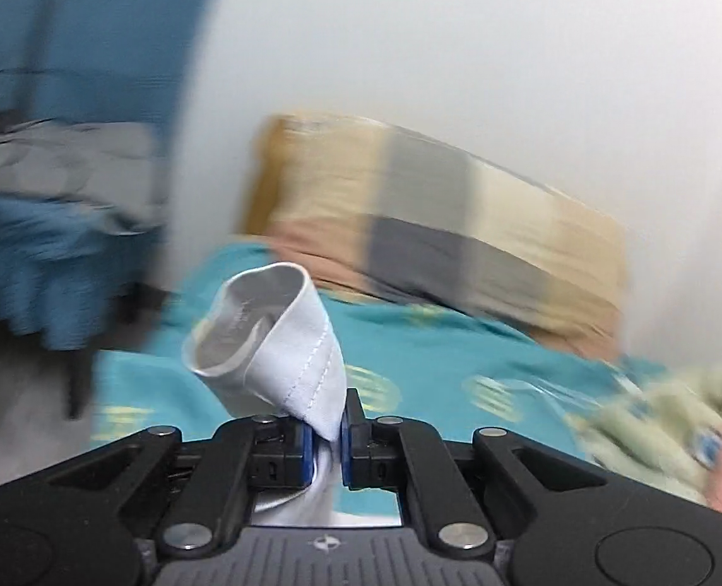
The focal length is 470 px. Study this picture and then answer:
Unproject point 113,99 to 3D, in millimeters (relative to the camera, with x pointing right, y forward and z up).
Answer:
(-508, 824, 404)

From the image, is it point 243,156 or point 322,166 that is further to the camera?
point 243,156

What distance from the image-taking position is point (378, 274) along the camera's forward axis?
0.670m

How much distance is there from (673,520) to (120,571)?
0.080 meters

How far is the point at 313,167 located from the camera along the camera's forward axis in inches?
30.40

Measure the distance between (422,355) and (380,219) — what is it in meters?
0.235

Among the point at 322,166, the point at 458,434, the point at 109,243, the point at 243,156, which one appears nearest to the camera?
the point at 458,434

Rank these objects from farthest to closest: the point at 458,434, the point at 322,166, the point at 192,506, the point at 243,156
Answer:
the point at 243,156, the point at 322,166, the point at 458,434, the point at 192,506

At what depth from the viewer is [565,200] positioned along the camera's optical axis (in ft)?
2.669

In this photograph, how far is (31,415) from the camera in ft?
2.308

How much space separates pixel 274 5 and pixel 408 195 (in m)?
0.502

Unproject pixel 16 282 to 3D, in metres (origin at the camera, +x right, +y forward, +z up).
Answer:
(-0.549, 0.611, 0.016)

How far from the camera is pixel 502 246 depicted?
0.743m

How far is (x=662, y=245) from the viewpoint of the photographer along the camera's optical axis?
104.4cm

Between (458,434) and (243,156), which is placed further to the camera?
(243,156)

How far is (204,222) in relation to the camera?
40.38 inches

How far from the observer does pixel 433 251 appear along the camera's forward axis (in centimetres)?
70.4

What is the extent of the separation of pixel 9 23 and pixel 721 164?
173.5cm

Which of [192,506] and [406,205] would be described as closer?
[192,506]

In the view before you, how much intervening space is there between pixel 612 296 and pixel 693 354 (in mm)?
483

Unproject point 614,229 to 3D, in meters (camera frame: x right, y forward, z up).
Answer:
(0.514, 0.851, 0.125)

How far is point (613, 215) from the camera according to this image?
100.2 cm

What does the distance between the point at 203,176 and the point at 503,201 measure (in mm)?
634
